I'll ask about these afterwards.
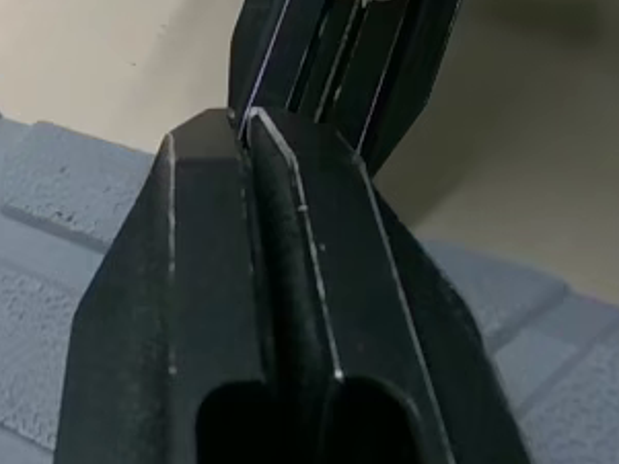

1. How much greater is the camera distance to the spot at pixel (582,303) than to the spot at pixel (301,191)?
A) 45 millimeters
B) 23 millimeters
A) 45 millimeters
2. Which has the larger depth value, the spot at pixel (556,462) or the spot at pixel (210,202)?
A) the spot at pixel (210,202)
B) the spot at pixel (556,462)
B) the spot at pixel (556,462)
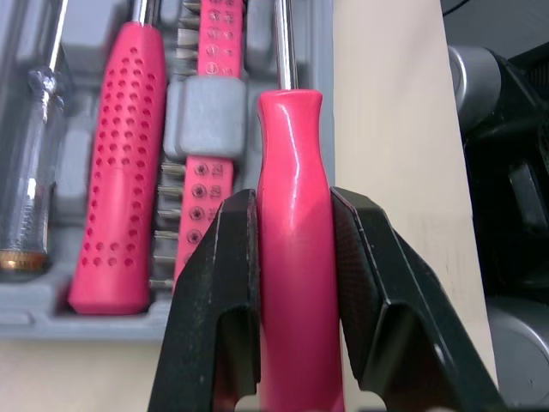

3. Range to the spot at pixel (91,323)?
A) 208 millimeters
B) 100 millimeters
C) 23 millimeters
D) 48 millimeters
B) 100 millimeters
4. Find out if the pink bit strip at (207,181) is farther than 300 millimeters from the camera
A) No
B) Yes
A) No
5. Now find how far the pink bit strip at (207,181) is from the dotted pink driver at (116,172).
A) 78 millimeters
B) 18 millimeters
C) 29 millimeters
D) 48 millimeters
C) 29 millimeters
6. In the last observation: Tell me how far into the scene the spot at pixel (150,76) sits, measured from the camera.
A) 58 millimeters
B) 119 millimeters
B) 119 millimeters
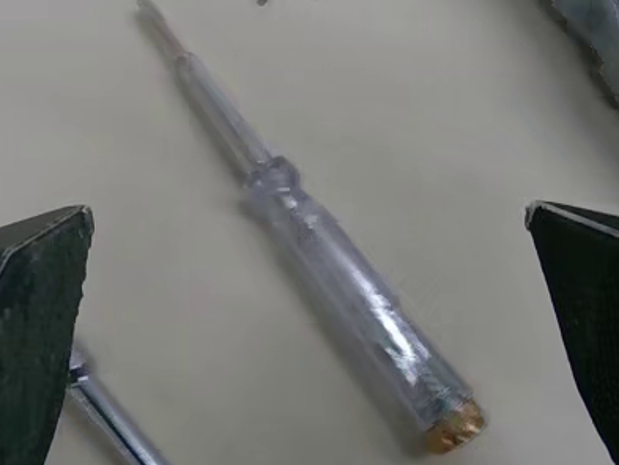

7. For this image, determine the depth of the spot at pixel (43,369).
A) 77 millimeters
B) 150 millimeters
A) 77 millimeters
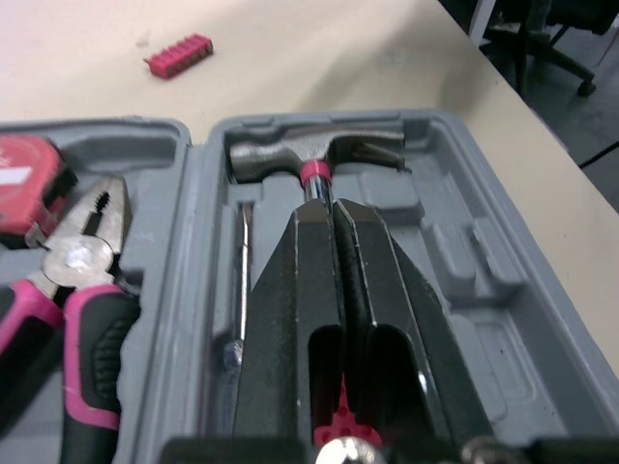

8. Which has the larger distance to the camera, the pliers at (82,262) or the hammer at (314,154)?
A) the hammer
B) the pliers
A) the hammer
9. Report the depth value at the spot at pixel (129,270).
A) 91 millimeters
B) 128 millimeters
B) 128 millimeters
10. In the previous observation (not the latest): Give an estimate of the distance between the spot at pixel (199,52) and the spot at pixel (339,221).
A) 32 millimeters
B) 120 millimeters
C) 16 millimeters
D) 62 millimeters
D) 62 millimeters
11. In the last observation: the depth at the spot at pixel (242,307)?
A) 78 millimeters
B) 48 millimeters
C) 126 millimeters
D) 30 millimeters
C) 126 millimeters
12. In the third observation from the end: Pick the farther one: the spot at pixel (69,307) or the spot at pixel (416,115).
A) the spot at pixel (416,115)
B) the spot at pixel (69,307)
A) the spot at pixel (416,115)
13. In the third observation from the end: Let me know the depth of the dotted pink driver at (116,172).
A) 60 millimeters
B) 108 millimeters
B) 108 millimeters
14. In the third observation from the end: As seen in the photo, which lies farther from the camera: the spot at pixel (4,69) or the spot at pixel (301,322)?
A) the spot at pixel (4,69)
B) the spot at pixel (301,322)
A) the spot at pixel (4,69)
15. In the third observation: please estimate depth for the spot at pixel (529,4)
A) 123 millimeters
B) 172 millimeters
B) 172 millimeters
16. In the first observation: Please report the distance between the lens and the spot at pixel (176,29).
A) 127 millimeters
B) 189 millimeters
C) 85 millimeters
B) 189 millimeters
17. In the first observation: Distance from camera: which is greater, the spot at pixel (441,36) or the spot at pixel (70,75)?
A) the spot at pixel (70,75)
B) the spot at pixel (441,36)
A) the spot at pixel (70,75)
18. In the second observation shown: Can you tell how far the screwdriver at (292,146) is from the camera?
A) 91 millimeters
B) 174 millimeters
A) 91 millimeters
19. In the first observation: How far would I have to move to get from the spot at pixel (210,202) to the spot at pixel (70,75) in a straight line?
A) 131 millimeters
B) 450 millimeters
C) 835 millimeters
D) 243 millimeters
A) 131 millimeters
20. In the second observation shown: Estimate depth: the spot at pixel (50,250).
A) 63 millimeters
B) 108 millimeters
B) 108 millimeters
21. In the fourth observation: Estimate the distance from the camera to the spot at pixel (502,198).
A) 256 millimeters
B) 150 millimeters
B) 150 millimeters
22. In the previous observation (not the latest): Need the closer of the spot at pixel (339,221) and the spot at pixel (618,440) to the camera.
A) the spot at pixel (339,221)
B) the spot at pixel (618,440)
B) the spot at pixel (618,440)
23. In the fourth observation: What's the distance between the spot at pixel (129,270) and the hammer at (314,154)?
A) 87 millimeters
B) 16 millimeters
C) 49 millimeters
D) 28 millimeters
A) 87 millimeters
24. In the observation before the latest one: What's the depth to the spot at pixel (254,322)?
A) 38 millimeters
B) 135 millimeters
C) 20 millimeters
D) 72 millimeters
B) 135 millimeters
